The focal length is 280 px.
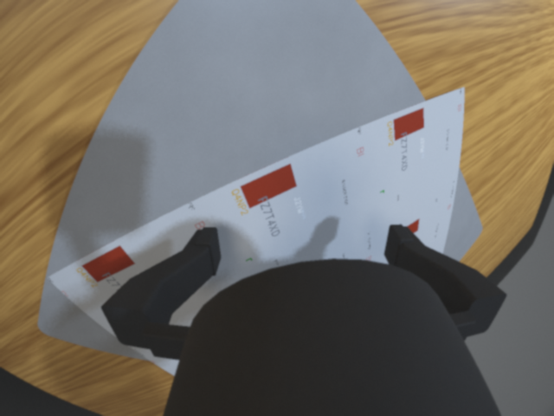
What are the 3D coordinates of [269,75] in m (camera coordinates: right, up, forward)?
(-0.003, 0.057, 0.112)

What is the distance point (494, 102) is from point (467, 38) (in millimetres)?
80

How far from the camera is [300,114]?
12.8 centimetres

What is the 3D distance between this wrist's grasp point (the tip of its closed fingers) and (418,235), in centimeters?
14.8

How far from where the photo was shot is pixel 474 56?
150 millimetres

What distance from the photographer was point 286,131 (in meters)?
0.130

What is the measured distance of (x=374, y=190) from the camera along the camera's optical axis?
0.568 ft

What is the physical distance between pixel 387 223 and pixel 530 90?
0.247m

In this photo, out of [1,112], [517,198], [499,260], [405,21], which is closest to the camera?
[1,112]

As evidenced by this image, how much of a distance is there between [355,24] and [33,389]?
7.530 feet

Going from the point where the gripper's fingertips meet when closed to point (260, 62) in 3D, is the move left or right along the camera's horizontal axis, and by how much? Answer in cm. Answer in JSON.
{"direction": "left", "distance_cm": 2.0}

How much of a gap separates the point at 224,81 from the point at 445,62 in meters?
0.144

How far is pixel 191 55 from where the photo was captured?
9.6cm

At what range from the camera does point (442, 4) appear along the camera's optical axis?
12.0 centimetres

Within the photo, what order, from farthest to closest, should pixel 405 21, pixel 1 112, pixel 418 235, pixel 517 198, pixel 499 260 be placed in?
pixel 499 260
pixel 517 198
pixel 418 235
pixel 405 21
pixel 1 112

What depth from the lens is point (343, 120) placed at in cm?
13.8

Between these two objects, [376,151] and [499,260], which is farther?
[499,260]

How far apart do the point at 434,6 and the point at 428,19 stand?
11mm

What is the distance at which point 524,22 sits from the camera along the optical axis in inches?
5.87

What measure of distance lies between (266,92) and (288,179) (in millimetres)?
47

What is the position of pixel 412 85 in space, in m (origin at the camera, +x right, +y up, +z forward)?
(0.081, 0.073, 0.142)

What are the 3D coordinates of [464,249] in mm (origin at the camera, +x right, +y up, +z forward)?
(238, -52, 297)

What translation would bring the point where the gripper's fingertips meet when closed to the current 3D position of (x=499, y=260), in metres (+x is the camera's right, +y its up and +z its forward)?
(0.437, -0.090, 0.303)

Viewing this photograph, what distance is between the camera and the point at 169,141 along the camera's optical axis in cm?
11.1

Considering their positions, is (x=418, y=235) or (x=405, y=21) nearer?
(x=405, y=21)

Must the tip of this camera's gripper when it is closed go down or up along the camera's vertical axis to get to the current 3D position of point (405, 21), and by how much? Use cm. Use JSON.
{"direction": "up", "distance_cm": 12.0}

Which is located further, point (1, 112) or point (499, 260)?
point (499, 260)
